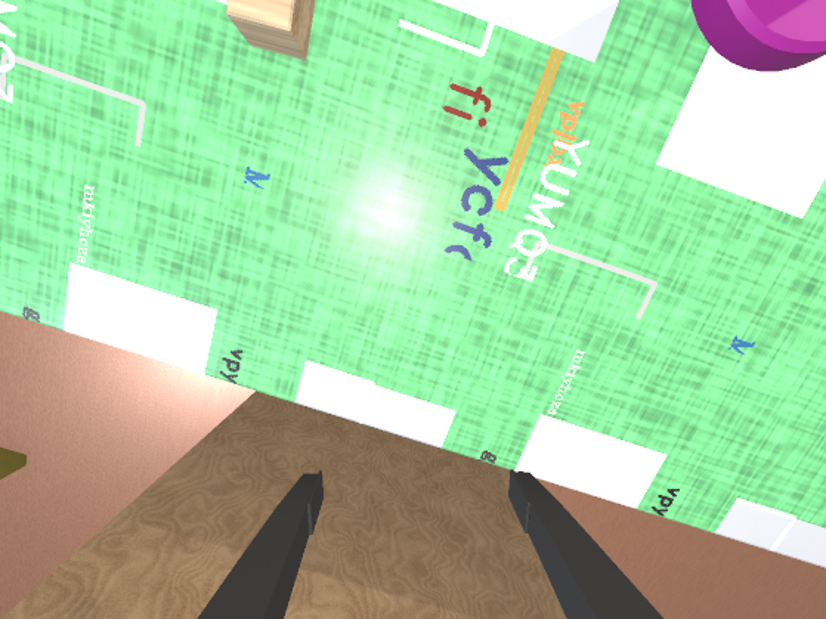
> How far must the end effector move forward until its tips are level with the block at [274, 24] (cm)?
7.1 cm
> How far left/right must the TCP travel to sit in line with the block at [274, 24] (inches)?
2.2 in to the left
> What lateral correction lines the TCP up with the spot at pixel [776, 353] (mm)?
206 mm to the right
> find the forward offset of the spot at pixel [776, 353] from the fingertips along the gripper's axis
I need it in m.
0.090 m
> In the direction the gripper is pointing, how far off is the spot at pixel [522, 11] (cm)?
9.4 cm
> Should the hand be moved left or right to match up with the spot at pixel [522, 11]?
right
